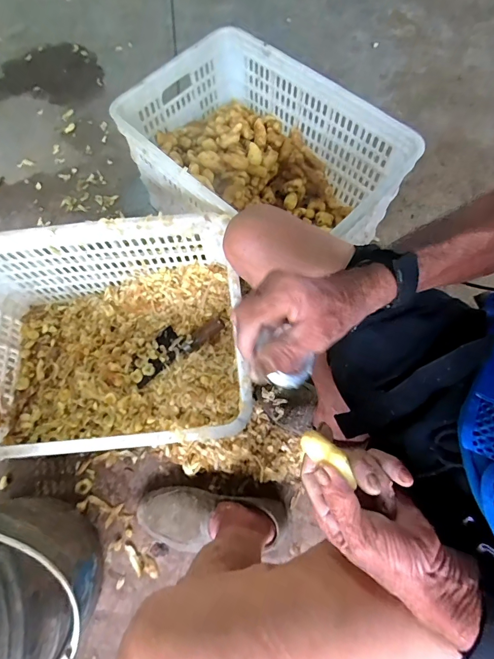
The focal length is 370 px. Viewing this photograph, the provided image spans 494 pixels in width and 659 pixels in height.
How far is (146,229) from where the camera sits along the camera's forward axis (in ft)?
2.040

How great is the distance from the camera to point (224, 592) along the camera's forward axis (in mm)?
317

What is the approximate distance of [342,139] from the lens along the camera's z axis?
2.572 ft

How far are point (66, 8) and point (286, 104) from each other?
106.6cm

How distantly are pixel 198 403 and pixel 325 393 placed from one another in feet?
0.812

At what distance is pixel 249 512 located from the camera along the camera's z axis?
66.0 cm

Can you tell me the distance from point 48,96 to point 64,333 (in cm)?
87.9

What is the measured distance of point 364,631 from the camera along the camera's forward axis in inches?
12.32

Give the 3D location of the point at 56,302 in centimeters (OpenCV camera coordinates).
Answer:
(-44.7, -6.7, 85.8)

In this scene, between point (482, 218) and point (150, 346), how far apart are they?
0.607 meters

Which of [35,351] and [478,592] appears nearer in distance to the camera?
[478,592]

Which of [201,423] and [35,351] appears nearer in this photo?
[201,423]

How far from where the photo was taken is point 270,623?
0.968 ft

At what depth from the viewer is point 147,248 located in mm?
686

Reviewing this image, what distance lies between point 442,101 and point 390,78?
17.4 centimetres

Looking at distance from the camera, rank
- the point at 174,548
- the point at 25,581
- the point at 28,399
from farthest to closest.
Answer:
the point at 28,399, the point at 174,548, the point at 25,581

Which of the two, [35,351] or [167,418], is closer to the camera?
[167,418]

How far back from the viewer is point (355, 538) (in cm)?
31.2

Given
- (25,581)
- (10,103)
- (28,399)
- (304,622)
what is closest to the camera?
(304,622)

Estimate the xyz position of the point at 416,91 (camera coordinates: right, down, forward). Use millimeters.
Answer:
(492, -695, 1043)

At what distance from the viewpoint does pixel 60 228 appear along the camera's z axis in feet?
1.998

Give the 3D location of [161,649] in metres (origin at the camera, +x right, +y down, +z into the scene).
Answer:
(-0.059, 0.215, 0.272)

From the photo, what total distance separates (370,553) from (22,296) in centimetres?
81.3
